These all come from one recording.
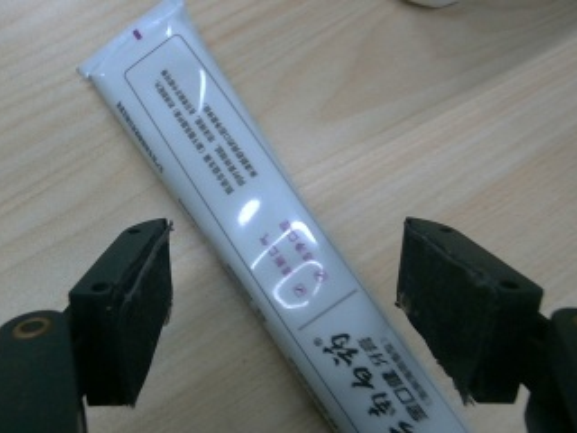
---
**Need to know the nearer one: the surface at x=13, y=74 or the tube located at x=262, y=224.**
tube located at x=262, y=224

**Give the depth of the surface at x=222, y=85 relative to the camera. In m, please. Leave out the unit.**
0.130

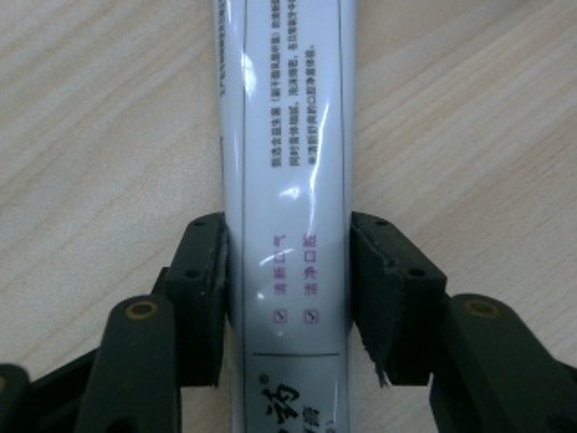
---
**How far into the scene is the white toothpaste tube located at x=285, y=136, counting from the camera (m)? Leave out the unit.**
0.080

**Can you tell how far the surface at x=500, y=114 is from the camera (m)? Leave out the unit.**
0.122

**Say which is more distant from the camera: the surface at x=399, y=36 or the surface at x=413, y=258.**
surface at x=399, y=36

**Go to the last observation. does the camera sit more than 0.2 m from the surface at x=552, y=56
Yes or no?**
No.

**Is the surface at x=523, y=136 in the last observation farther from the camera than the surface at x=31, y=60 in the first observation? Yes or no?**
No.

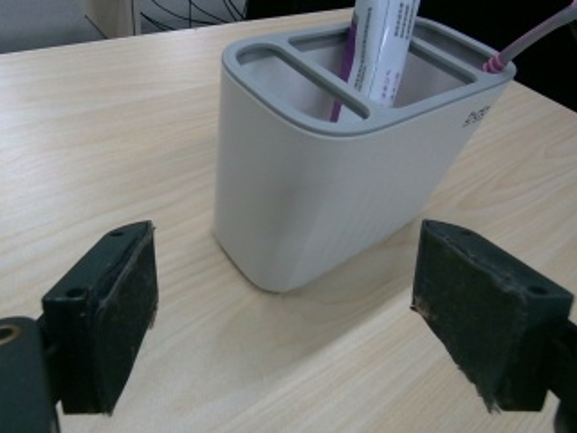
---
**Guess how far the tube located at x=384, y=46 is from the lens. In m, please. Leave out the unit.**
0.198

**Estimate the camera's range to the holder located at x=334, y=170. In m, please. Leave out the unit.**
0.153

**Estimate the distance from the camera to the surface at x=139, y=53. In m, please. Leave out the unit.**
0.379

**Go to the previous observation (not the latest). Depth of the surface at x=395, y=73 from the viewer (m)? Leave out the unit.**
0.120

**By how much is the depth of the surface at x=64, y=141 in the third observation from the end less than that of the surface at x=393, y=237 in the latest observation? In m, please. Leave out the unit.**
0.140

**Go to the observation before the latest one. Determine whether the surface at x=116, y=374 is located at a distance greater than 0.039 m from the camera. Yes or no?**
Yes.

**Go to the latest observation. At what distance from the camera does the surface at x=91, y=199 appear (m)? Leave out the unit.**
0.238

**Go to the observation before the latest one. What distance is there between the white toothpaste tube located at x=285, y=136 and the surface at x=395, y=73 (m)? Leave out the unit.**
0.058

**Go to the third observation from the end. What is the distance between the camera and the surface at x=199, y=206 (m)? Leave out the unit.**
0.118

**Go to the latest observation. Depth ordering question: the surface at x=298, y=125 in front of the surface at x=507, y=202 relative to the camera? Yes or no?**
Yes.

